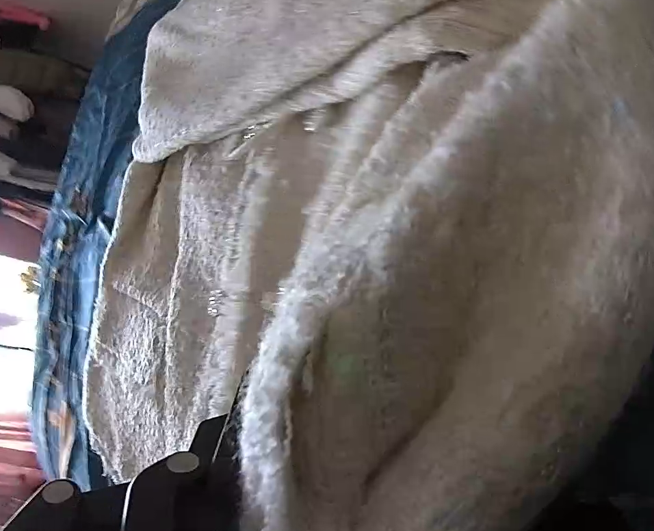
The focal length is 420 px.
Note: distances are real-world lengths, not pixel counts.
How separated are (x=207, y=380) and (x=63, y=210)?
2.064ft

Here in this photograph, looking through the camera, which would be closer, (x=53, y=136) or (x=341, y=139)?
(x=341, y=139)

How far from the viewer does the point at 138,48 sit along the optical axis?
56.9 cm

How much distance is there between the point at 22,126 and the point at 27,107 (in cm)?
8.6

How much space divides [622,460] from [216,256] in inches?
9.13

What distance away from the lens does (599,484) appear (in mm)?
97

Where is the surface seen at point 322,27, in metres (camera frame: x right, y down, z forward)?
(-0.002, -0.135, 0.211)

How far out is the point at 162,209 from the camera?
12.72 inches

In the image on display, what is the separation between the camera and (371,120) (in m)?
0.18

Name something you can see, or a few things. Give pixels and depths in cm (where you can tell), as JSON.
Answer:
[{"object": "fleece garment", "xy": [381, 217]}, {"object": "bedspread", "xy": [73, 231], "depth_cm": 59.3}]

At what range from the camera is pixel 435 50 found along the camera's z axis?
0.16 meters

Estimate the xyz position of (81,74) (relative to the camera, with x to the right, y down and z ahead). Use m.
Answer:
(-1.067, -0.842, 1.472)

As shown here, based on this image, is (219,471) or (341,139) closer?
(219,471)

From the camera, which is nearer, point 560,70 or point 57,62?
point 560,70

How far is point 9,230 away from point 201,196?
1.54 meters

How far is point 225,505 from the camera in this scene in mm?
73

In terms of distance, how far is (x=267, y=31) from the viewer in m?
0.25

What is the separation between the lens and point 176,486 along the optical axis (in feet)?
0.23
